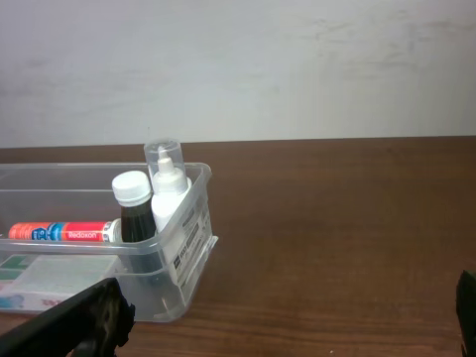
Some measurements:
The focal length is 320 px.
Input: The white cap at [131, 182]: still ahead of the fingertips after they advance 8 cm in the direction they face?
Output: Yep
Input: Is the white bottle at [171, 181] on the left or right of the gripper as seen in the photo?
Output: Left
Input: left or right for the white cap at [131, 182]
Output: Left
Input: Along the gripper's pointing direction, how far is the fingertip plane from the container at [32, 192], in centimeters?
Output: 26.9 cm
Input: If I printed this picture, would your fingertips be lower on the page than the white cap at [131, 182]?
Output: Yep
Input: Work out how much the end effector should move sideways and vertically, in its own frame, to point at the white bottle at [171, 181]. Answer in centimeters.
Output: Left 9.1 cm, down 4.7 cm
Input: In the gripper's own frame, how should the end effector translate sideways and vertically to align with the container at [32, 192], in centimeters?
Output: Left 29.8 cm, down 10.6 cm
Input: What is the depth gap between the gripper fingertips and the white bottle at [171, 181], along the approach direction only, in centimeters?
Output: 17.6 cm
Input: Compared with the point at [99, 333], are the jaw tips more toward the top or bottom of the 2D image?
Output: Top
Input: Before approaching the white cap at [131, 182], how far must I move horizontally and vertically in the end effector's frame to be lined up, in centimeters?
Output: Left 12.5 cm, down 4.7 cm
